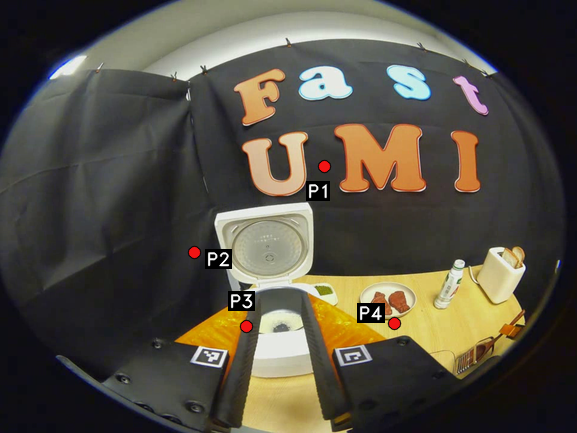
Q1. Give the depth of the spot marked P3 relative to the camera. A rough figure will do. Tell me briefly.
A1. Maybe 91 mm.

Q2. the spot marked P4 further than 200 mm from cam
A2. Yes

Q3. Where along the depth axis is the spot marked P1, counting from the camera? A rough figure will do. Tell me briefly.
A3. Approximately 750 mm.

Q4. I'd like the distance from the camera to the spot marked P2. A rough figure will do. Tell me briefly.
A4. Around 909 mm.

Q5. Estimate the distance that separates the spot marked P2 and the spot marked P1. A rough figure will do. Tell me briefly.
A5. Best guess: 795 mm.

